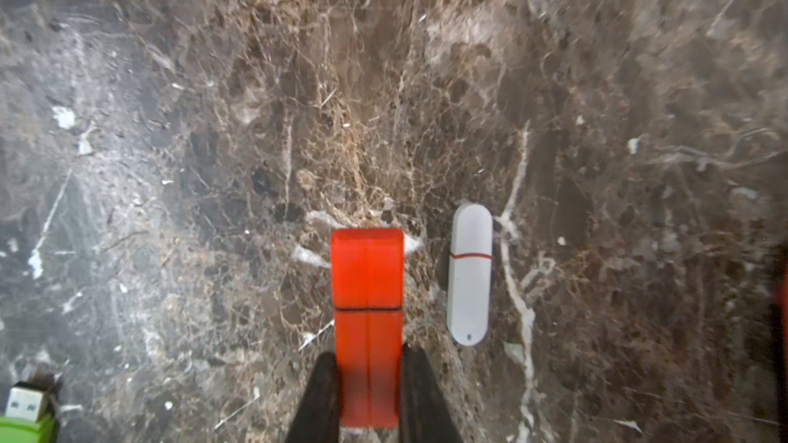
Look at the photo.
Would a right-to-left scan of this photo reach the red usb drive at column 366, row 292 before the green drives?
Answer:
Yes.
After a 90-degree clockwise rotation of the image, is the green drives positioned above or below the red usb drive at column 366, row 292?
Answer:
Above.
